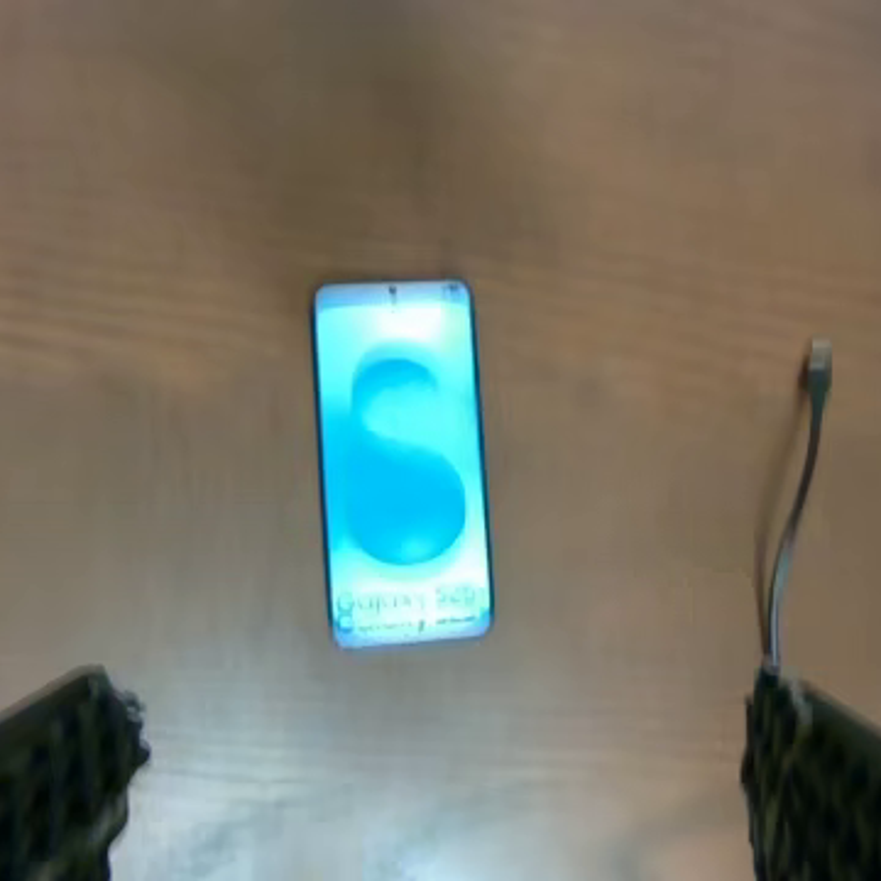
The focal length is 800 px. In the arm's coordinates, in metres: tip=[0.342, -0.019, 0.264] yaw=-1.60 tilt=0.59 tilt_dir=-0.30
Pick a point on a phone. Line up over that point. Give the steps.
Phone: at (405, 505)
Where the gripper would land: (338, 581)
Gap right in the image ≈ 0.028 m
Gap up in the image ≈ 0.034 m
Image right, in the arm's axes = (cos(yaw), sin(yaw)) = (cos(-1.60), sin(-1.60)) = (-0.029, -1.000)
Image up, in the arm's axes = (-sin(yaw), cos(yaw)) = (1.000, -0.029)
Move = gap right × image right + gap up × image up = 0.028 × (-0.029, -1.000) + 0.034 × (1.000, -0.029) = (0.033, -0.029) m
New position = tip + move = (0.342, -0.019) + (0.033, -0.029) = (0.375, -0.048) m
Distance to move = √(0.033² + (-0.029)²) = 0.044 m
Lined up to begin with (within 0.02 m)? 0.044 ≥ 0.02, so no
